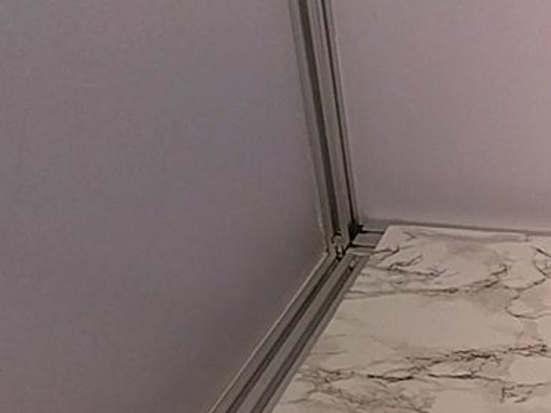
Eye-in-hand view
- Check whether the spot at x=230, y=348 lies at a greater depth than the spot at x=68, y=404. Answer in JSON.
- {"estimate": true}
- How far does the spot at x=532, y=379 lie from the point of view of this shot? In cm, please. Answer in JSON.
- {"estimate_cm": 27.6}
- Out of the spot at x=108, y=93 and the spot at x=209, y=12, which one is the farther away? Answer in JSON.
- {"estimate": "spot at x=209, y=12"}
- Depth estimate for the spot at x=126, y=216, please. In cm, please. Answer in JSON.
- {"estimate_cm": 29.4}
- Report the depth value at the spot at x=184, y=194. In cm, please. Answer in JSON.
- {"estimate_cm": 34.2}
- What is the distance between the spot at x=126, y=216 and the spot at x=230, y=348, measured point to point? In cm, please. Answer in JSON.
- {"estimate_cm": 15.3}
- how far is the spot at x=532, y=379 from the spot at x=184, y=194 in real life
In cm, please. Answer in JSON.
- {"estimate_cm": 26.3}
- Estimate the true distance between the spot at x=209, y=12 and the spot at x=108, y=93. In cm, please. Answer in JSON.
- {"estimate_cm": 11.8}
